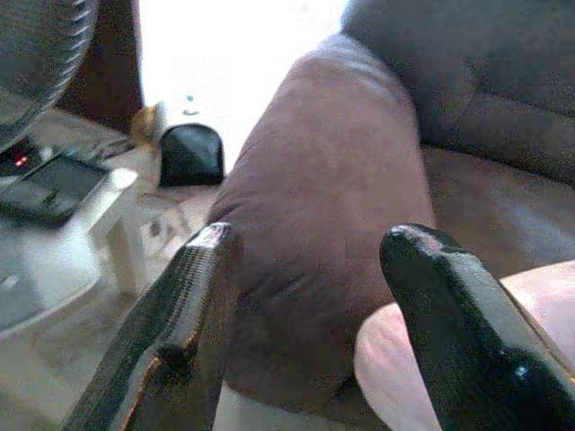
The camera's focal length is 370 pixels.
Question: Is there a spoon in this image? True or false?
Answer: False.

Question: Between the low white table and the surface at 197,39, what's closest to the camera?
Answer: The low white table.

